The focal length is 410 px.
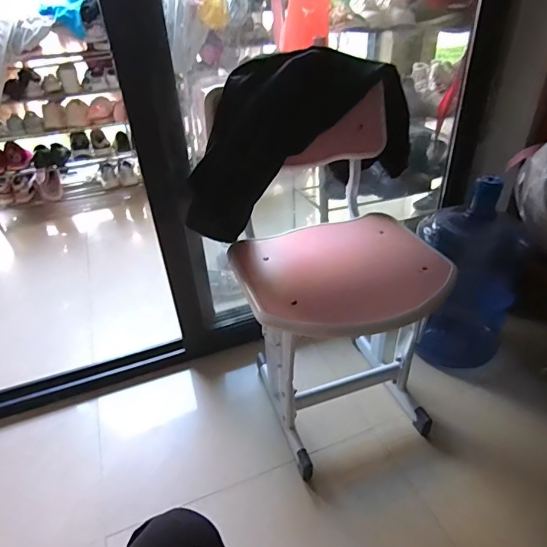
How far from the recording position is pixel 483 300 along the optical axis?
1.077m

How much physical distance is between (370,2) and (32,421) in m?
1.469

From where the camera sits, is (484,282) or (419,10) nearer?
(484,282)

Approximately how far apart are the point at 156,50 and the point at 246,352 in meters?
0.786

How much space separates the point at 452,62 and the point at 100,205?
1.729 metres

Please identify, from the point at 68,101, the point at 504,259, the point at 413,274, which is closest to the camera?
the point at 413,274

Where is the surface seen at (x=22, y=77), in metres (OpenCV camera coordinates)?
(-1.091, -0.855, 1.801)

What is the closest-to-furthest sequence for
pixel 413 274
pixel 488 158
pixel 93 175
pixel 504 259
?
pixel 413 274
pixel 504 259
pixel 488 158
pixel 93 175

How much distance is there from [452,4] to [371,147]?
1.911ft

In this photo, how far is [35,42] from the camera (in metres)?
1.717

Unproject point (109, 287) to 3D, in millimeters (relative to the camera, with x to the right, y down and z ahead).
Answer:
(-910, 77, 2297)

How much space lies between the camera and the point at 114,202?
86.17 inches

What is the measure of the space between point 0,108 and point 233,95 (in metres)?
1.596

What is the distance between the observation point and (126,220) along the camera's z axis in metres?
2.231

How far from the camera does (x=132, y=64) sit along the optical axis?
0.734 meters

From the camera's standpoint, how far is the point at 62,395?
1097 millimetres

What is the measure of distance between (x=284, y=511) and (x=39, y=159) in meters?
1.884

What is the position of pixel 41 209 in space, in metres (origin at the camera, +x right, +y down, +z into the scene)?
(-1.168, -0.319, 2.080)

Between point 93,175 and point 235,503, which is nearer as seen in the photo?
point 235,503

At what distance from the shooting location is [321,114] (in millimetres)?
800

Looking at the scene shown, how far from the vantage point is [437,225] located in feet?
3.393

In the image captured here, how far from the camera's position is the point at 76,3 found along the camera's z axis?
5.484 feet

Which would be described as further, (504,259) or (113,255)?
(113,255)
